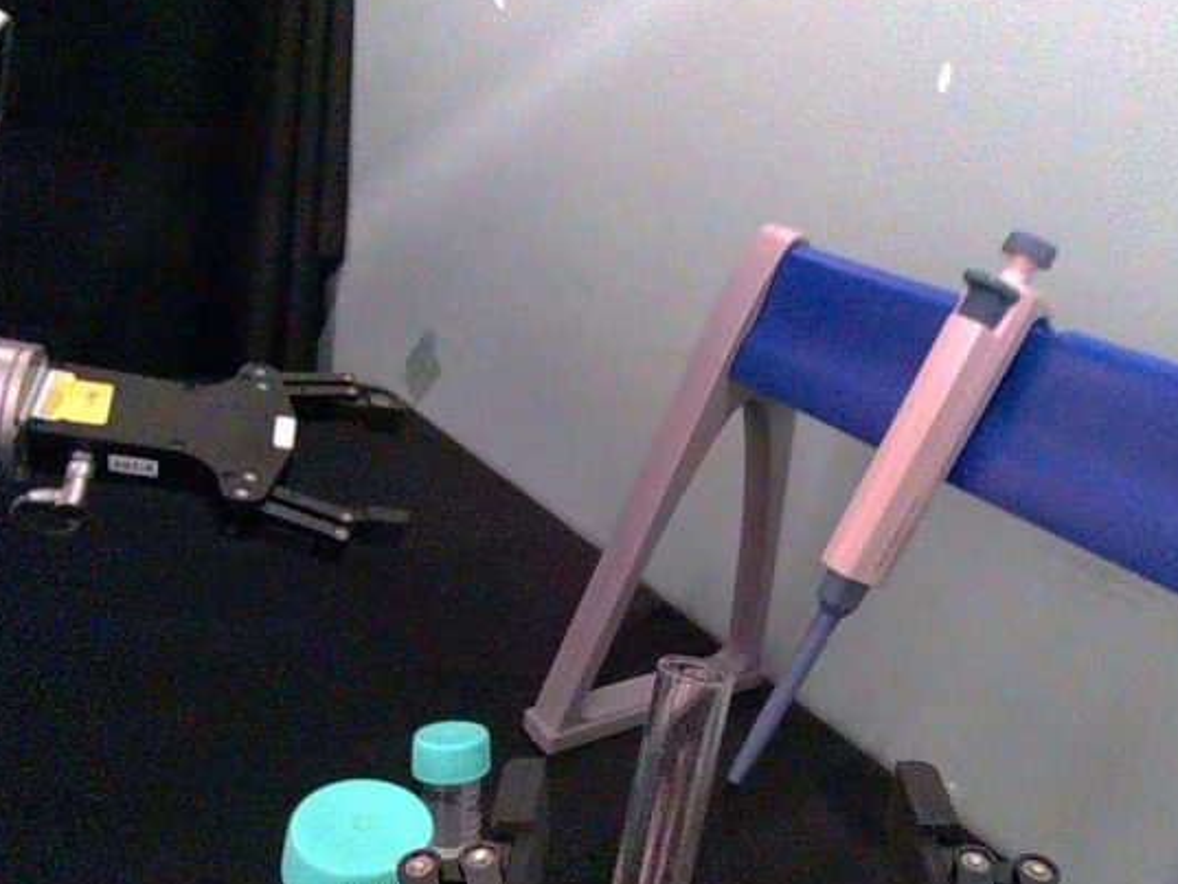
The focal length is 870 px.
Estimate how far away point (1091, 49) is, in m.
0.389
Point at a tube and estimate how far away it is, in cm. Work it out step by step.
Pixel: (661, 830)
Opposite edges: (627, 815), (702, 831)
Span in pixels = √((702 − 627)² + (831 − 815)²) = 77 px
Real span ≈ 1.8 cm
Distance from the camera = focal length × real span / span in pixels = 870 × 1.8 / 77 = 20.3 cm
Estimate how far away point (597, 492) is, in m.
0.678
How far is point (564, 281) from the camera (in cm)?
67.8
